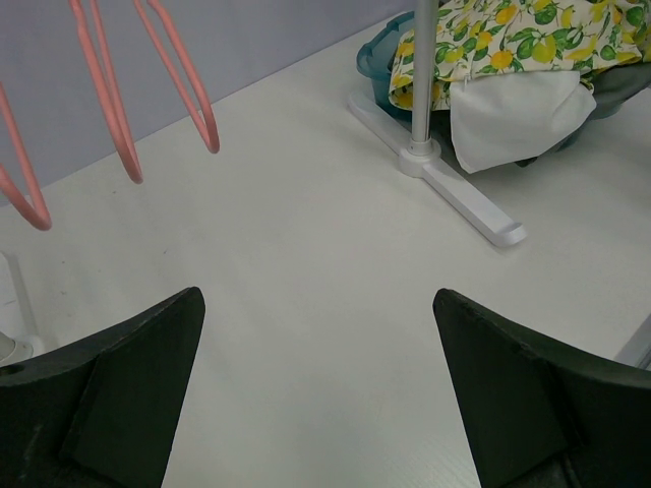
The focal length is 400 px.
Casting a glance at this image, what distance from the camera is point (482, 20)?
44.2 centimetres

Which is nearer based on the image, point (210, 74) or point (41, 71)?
point (41, 71)

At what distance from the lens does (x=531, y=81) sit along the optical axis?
39.9 centimetres

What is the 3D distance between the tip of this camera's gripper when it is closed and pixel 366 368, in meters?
0.255

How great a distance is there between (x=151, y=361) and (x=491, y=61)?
1.480ft

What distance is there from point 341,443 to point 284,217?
28.5 centimetres

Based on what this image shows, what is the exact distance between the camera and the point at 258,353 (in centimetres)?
40.3

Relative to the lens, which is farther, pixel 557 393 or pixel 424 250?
pixel 424 250

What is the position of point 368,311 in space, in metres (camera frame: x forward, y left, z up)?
(0.420, -0.044, -0.068)

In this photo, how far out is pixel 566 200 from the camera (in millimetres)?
489

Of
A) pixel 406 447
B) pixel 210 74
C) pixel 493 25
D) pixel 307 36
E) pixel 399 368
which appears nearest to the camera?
pixel 406 447

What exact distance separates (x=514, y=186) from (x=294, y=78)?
45.5cm

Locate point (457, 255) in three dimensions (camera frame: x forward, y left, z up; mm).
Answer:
(454, -149, -9)

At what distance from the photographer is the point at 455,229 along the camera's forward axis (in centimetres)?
47.8

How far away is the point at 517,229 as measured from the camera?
1.418 ft

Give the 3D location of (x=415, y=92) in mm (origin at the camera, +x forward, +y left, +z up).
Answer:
(466, -104, 184)

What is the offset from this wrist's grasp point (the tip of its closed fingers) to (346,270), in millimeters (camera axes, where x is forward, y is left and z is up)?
(308, -24, -7)

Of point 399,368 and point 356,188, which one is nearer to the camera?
point 399,368

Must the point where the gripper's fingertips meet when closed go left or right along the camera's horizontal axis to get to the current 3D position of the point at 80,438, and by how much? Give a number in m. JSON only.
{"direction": "left", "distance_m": 0.044}

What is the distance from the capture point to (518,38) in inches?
15.99

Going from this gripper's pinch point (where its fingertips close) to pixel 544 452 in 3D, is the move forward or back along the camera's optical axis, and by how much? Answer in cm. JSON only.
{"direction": "back", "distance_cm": 7.1}

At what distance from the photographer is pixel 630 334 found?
0.375 meters

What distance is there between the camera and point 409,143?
1.812 ft

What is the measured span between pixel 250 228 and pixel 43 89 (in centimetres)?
35.8

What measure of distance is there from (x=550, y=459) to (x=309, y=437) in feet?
1.000

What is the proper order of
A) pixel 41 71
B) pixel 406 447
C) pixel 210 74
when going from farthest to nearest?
pixel 210 74 → pixel 41 71 → pixel 406 447

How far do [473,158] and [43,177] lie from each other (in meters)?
0.632
